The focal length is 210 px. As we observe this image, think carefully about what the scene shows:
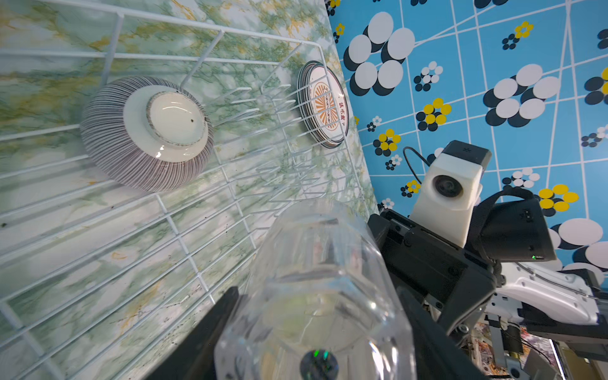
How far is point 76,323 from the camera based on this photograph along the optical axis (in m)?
0.188

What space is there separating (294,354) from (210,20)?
1.360 feet

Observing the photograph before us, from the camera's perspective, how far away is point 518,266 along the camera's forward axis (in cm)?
29.1

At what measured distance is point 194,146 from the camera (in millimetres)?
217

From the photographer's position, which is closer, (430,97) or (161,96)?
(161,96)

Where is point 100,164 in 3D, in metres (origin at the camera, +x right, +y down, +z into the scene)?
(-0.189, -0.010, 0.186)

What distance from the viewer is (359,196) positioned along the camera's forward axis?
674mm

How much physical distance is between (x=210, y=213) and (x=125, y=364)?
155 mm

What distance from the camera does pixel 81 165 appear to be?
0.662ft

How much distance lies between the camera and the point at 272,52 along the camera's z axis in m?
0.438

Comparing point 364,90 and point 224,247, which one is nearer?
point 224,247

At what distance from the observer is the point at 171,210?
0.257 meters

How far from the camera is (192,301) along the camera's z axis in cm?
26.3

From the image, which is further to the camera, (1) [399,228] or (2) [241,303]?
(1) [399,228]

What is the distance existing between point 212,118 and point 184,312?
0.239 meters

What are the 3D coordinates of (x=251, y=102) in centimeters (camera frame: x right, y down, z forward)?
(-11.6, -12.2, 37.8)

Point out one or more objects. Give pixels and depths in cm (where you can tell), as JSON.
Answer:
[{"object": "clear tumbler", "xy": [316, 279]}, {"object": "striped ribbed bowl", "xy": [145, 131], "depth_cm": 18.4}]

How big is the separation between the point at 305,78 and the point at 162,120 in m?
0.332
